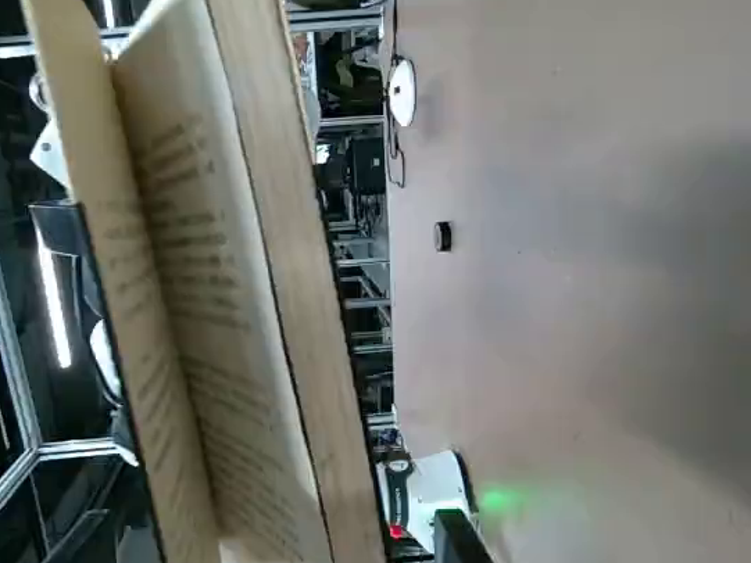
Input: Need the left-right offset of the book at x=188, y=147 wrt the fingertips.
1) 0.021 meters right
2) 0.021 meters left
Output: 2
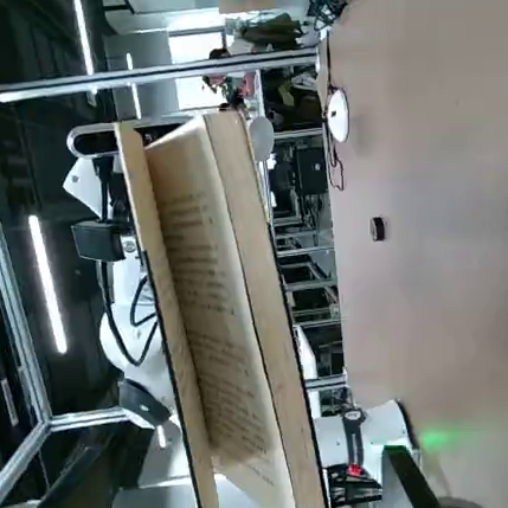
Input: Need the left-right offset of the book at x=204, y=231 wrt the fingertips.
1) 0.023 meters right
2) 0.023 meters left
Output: 2
